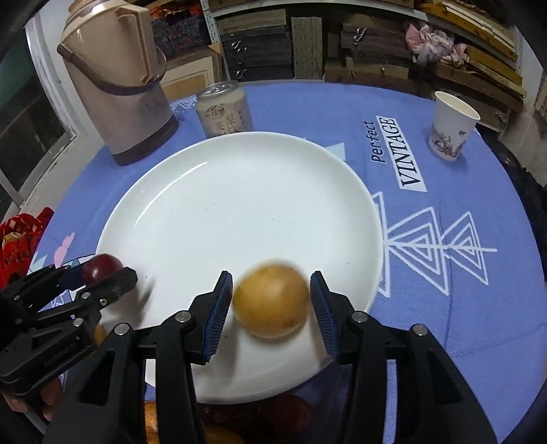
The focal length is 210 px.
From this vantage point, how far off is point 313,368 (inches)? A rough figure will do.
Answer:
Roughly 4 inches.
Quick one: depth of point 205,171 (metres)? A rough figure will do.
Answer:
Roughly 0.23 metres.
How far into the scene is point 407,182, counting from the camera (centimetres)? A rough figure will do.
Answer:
Roughly 20 centimetres.
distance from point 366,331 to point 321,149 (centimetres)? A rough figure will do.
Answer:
Roughly 17 centimetres.
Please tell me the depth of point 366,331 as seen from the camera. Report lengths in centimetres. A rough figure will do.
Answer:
Roughly 6 centimetres.
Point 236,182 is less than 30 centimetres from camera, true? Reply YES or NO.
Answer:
YES.
